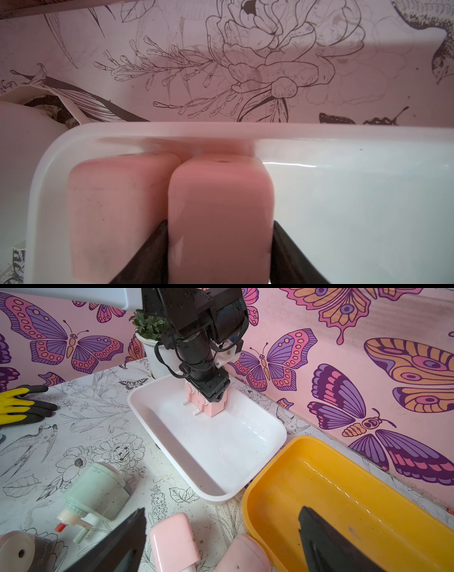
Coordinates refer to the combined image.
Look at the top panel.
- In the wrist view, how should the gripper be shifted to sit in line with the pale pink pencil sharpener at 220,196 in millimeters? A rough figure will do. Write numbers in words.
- right by one millimetre, up by thirty-five millimetres
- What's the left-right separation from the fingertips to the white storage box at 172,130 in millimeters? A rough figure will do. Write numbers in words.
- left by twenty-six millimetres
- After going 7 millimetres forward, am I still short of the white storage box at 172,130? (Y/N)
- Y
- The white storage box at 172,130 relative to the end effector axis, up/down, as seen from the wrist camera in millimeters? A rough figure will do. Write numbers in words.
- up by fifty-two millimetres
